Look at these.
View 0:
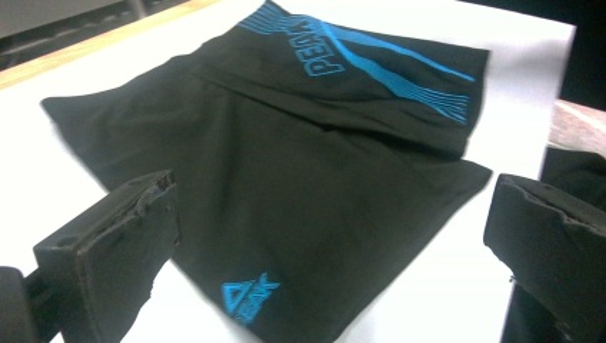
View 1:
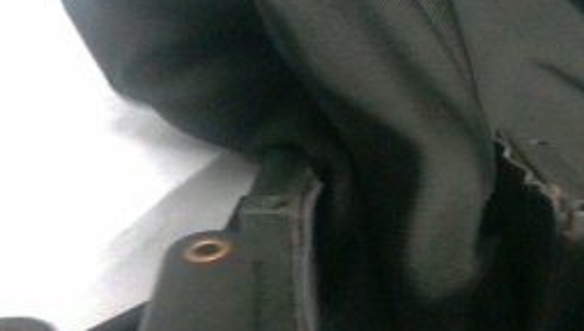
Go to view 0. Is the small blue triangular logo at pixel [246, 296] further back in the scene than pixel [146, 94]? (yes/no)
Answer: No
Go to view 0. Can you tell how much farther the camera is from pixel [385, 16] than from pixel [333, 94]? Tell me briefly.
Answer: About 0.158 m further away.
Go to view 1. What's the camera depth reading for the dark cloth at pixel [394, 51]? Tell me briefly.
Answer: Approximately 0.080 m.
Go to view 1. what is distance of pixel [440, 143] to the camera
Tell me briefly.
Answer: I'd say 0.079 m.
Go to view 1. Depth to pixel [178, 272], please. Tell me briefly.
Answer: The depth is 0.065 m.
